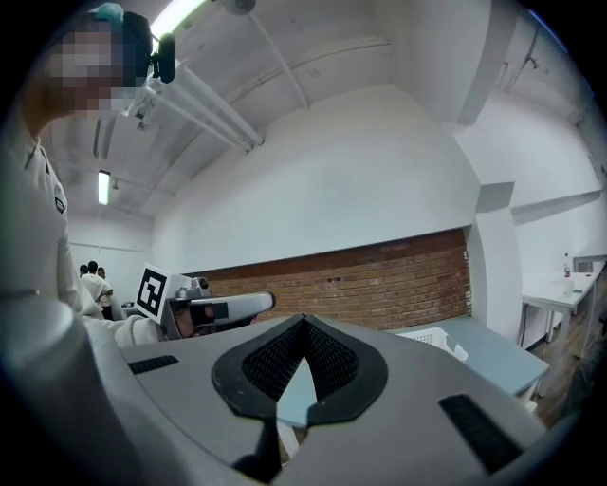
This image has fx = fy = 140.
1. Check which of the spot at [200, 269] and the spot at [428, 319] is farther from the camera. Reply in plain English.
The spot at [200, 269] sits farther back.
2. Out of the spot at [321, 308] and the spot at [185, 243], which is closer in? Reply in plain English.
Going with the spot at [321, 308].
3. hey which is further back, the spot at [285, 365] or the spot at [343, 294]
Reply in plain English.
The spot at [343, 294], I'd say.
4. Where along the depth axis is the spot at [340, 227], counting from the camera? [inches] Reply in plain English.
Depth: 40.0 inches.
5. Checking: how far is the spot at [340, 227] from the spot at [343, 294]? [inches] Reply in plain English.
I get 20.9 inches.
6. Give an estimate of the distance between the spot at [200, 269] and the spot at [321, 308]. [inches] Reply in plain English.
About 60.6 inches apart.
